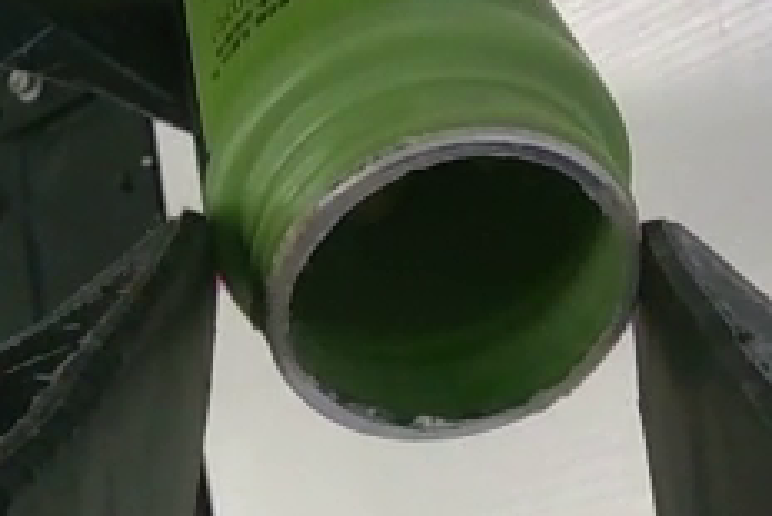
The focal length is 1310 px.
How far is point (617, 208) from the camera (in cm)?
13.6
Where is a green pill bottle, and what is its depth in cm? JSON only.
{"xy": [410, 128], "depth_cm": 12.7}
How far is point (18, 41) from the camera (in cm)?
18.1
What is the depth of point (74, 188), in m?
0.49
